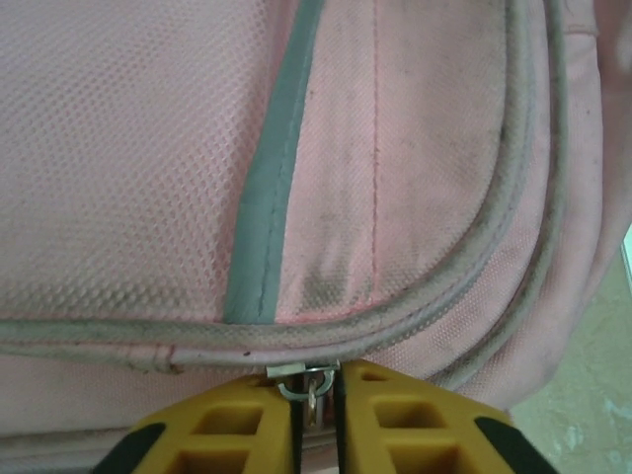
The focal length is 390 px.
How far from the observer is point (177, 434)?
0.197ft

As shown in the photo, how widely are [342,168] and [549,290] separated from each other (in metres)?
0.068

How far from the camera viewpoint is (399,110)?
0.084m

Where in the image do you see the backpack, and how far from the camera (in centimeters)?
(148, 148), 7.5 centimeters

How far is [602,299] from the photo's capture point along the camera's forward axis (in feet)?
0.574

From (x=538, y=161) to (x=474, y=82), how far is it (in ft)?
0.104

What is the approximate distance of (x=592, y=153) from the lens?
0.363 feet

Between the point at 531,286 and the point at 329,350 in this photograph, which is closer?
the point at 329,350

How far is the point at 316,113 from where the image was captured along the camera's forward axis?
7.8 cm

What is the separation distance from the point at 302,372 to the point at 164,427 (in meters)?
0.024

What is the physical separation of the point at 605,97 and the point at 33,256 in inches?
6.19

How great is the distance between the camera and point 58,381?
77mm

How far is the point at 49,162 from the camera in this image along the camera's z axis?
73mm

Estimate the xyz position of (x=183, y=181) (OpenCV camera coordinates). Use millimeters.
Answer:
(-25, -10, 75)

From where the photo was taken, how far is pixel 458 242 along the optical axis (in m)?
0.075

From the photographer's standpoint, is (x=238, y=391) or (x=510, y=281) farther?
(x=510, y=281)

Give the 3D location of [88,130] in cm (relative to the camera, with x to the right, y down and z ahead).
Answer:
(-4.4, -2.0, 7.5)

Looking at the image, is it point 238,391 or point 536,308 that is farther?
point 536,308
